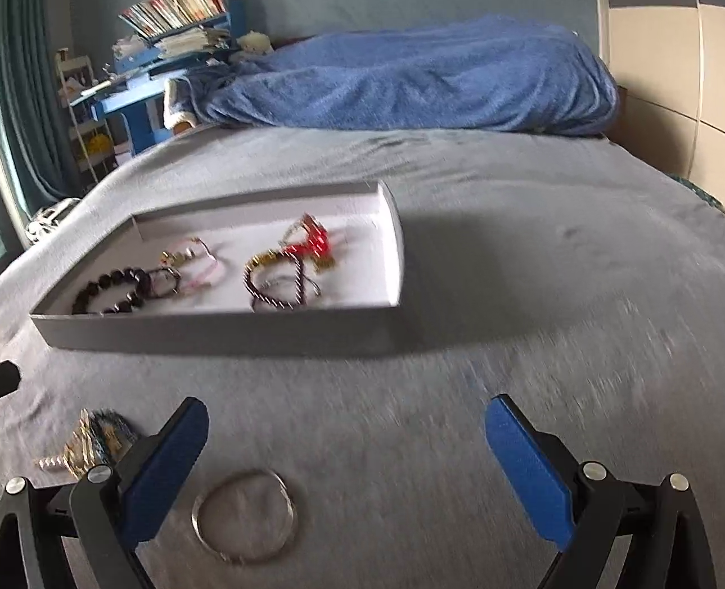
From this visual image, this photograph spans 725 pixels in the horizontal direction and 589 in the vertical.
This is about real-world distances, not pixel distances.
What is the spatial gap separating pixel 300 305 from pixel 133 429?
0.133m

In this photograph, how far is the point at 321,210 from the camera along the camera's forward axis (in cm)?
33.5

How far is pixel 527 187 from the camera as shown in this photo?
0.419m

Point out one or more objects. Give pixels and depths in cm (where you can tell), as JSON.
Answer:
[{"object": "thin silver ring bangle", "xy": [245, 516]}, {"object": "grey blanket", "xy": [545, 286], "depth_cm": 23.8}]

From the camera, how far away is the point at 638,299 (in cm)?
21.6

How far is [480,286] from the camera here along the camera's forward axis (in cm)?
24.2

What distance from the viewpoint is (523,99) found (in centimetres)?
72.5

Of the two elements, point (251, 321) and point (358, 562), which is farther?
point (251, 321)

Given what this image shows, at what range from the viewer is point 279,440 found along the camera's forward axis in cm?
15.1

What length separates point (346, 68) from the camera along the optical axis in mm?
888

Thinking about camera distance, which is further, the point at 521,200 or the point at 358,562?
the point at 521,200

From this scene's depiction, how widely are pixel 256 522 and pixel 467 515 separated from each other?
0.287ft

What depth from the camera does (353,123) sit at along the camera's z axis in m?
0.873

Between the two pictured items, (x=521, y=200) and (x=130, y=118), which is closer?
(x=521, y=200)

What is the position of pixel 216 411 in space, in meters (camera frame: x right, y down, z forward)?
(-0.077, 0.062, 0.165)

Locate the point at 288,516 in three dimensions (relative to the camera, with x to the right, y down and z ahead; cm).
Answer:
(-3.0, 9.2, 12.0)

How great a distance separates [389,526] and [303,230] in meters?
0.266

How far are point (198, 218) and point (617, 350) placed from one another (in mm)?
397
